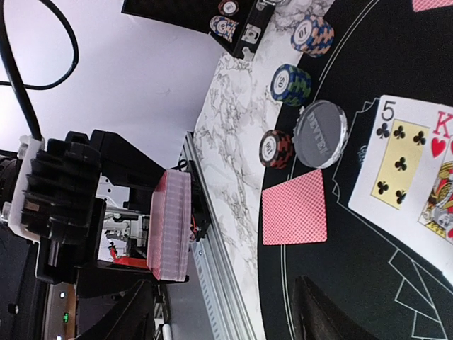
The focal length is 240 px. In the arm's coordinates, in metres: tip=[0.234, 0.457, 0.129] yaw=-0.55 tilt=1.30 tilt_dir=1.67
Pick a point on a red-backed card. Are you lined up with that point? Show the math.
Red-backed card: at (293, 203)
Going straight down, the gripper lands at: (371, 269)
Error right in the picture ~ -0.076 m
Error up in the picture ~ 0.071 m
Picture right, in the arm's axes = (cos(yaw), sin(yaw)) = (cos(-0.55), sin(-0.55)) = (0.853, -0.523)
Picture up, in the arm's axes = (-sin(yaw), cos(yaw)) = (0.523, 0.853)
Move = error right * picture right + error up * picture up = -0.076 * (0.853, -0.523) + 0.071 * (0.523, 0.853) = (-0.028, 0.100) m
New position = tip + move = (0.234, 0.457) + (-0.028, 0.100) = (0.206, 0.557) m
Distance to move = sqrt((-0.028)**2 + 0.100**2) = 0.104 m
Lined up (within 0.02 m)? 0.104 >= 0.02, so no
